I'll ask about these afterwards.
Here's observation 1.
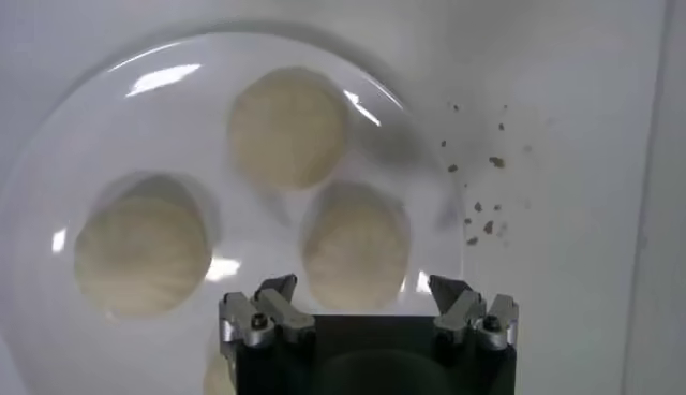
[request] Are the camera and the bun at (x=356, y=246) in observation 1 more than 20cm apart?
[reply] yes
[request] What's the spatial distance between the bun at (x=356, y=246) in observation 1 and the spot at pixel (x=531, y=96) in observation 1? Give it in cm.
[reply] 20.5
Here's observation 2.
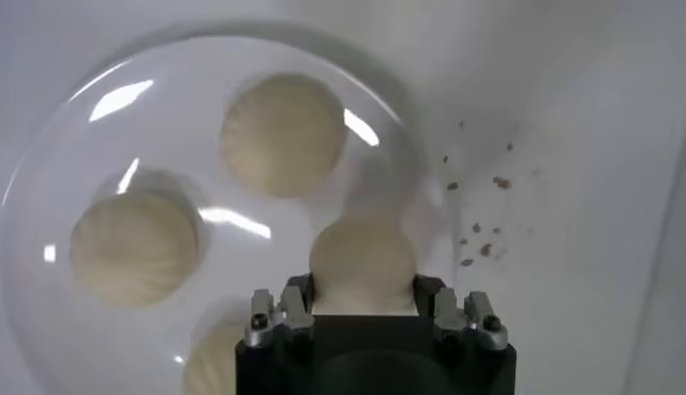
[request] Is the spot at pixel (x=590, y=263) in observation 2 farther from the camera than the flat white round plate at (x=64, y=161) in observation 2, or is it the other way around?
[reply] spot at pixel (x=590, y=263) in observation 2
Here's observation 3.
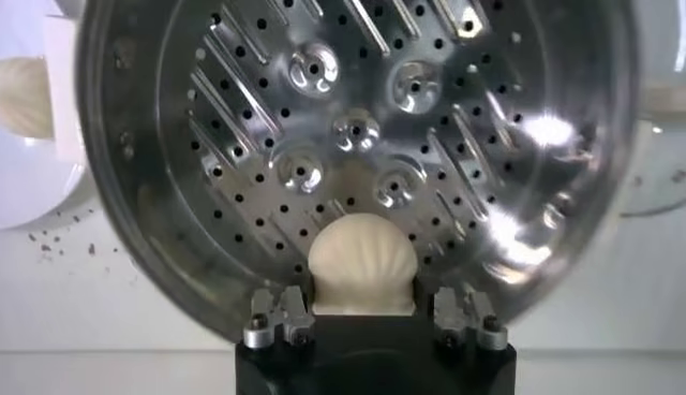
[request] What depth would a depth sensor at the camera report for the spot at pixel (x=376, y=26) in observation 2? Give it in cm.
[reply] 27.2
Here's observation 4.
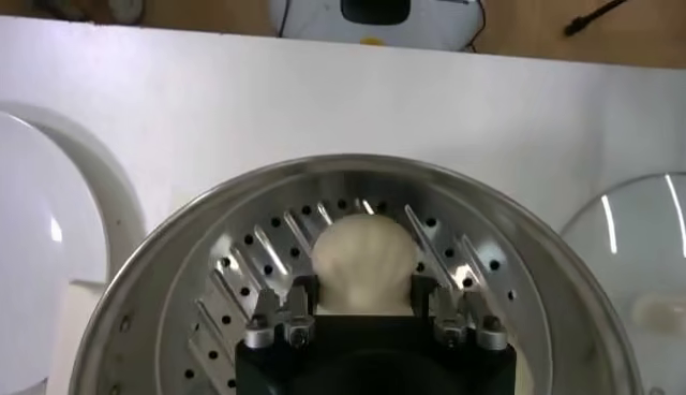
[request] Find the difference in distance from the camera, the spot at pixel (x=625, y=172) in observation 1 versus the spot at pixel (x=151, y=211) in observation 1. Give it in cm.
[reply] 9.8
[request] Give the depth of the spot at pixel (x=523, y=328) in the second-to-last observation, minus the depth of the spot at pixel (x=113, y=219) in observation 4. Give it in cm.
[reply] 10.2
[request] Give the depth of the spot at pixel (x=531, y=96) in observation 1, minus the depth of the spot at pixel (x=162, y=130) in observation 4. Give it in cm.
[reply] -8.0
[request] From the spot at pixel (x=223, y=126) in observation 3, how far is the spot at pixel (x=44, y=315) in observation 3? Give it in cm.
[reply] 44.2
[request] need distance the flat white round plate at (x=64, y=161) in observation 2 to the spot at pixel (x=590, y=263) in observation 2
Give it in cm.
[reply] 42.3
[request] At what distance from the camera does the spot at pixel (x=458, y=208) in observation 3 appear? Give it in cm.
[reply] 28.0
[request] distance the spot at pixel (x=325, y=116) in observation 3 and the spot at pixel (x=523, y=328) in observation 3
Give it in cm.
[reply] 43.6
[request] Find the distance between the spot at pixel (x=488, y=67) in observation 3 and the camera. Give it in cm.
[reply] 24.8
